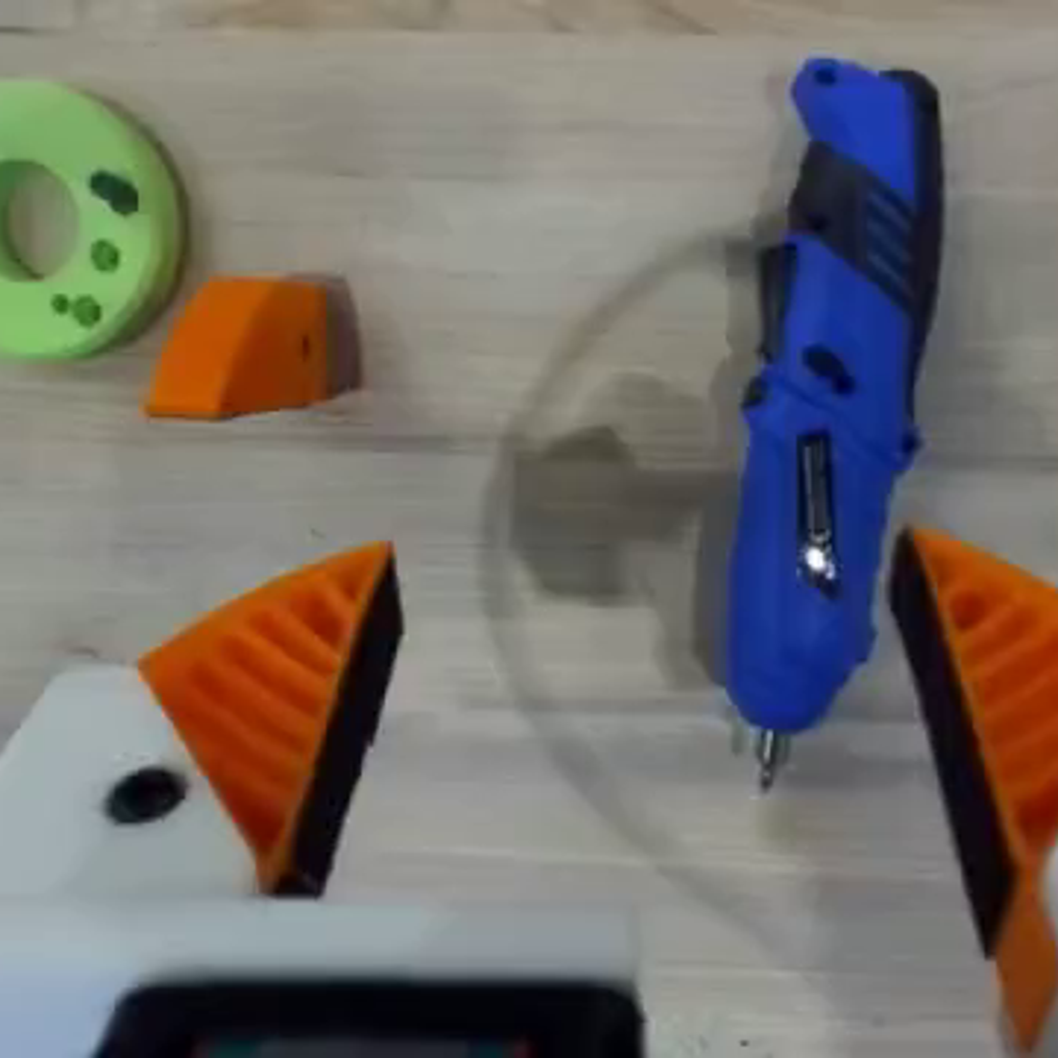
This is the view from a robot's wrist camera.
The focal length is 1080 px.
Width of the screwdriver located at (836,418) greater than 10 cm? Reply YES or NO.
NO

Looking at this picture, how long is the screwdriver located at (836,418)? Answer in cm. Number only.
20.1

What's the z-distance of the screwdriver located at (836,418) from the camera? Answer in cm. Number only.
31.8

